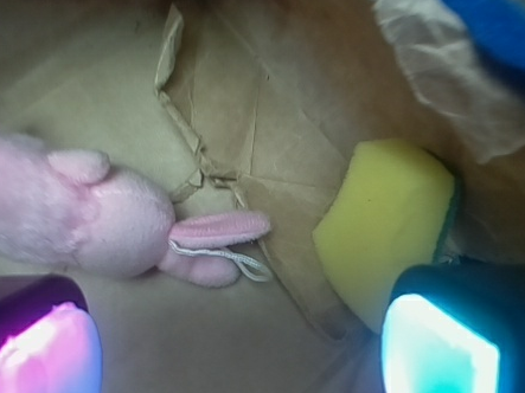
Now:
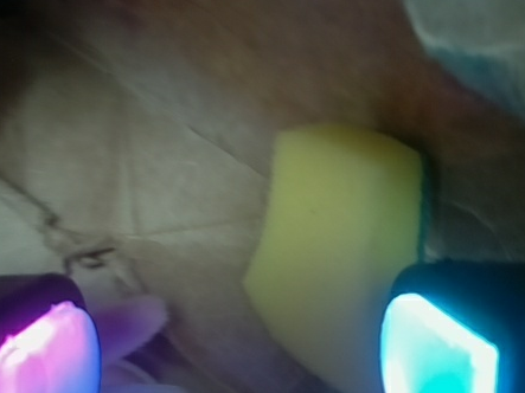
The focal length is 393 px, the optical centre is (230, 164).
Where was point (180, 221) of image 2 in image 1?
[281, 175]
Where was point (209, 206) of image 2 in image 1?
[302, 170]
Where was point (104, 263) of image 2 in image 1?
[228, 187]
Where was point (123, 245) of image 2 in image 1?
[241, 179]
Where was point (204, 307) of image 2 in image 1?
[285, 235]
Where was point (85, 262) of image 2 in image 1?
[216, 182]
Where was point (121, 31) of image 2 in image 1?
[273, 28]
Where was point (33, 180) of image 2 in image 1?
[194, 119]
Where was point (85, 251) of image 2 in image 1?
[219, 175]
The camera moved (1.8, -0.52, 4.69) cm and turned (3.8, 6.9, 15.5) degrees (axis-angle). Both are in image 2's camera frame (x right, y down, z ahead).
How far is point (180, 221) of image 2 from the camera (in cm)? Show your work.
In image 1: (281, 175)
Lens distortion: small
Without the rotation = (281, 175) rotated by (-3.8, -6.9, -15.5) degrees = (239, 193)
Disparity in x = 239 - 180 = 59 px
Pixels from centre = 239 - 230 = 9 px
Depth = (focal length * move right - pixels from centre * move ahead) / disparity = (393 * 1.8 - 9 * 4.69) / 59 = (707.4 - 42.21) / 59 = 665.19 / 59 = 11.3 cm
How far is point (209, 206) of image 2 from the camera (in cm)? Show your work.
In image 1: (302, 170)
Lens distortion: small
Without the rotation = (302, 170) rotated by (-3.8, -6.9, -15.5) degrees = (257, 183)
Disparity in x = 257 - 209 = 48 px
Pixels from centre = 257 - 230 = 27 px
Depth = (focal length * move right - pixels from centre * move ahead) / disparity = (393 * 1.8 - 27 * 4.69) / 48 = (707.4 - 126.63) / 48 = 580.77 / 48 = 12.1 cm
